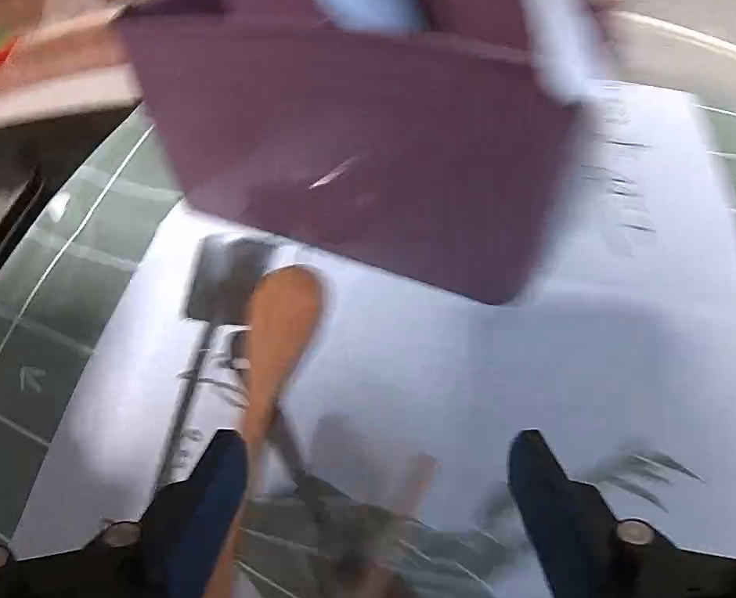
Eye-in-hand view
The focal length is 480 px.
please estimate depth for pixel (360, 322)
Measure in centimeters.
19.0 cm

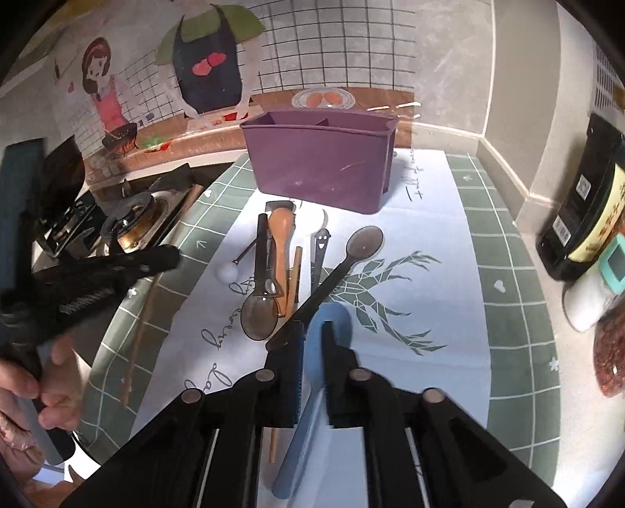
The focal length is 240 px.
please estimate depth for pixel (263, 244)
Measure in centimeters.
26.1 cm

